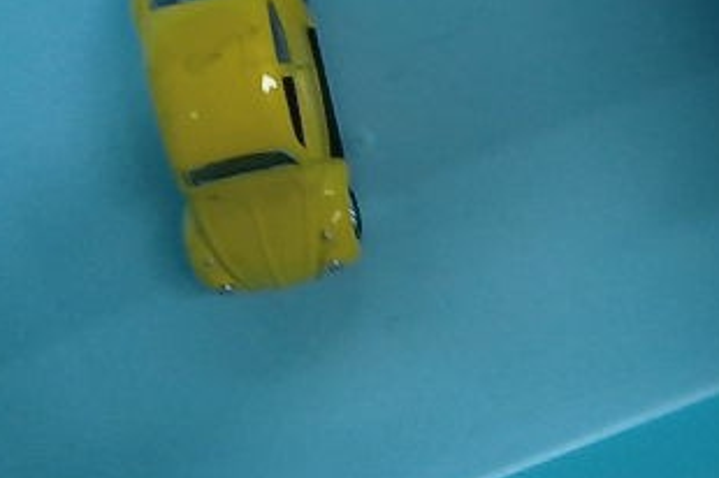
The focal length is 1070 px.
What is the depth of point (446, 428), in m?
0.31
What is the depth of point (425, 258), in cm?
30.5
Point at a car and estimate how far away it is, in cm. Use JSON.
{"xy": [226, 24], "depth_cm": 28.3}
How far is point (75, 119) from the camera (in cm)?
30.7
